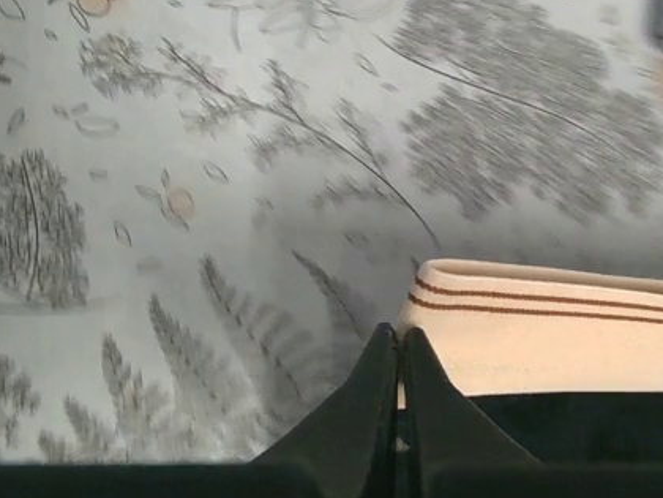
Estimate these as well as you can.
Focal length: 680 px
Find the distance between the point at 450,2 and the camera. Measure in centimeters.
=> roughly 24.0 cm
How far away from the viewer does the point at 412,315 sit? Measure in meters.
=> roughly 0.152 m
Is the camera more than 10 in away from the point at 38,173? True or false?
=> false
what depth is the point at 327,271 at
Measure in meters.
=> roughly 0.231 m
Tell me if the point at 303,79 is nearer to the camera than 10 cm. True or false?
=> false
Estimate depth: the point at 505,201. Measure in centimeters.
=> roughly 25.1 cm
